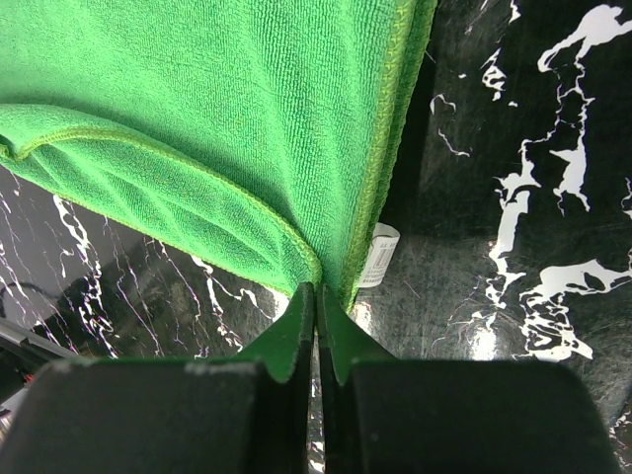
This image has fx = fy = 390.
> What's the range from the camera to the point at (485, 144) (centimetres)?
12.7
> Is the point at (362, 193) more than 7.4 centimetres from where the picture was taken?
yes
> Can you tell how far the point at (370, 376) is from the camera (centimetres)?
3.3
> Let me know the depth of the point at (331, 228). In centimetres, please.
15.6
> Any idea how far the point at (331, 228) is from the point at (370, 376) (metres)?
0.124
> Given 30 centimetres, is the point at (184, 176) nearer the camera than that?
yes
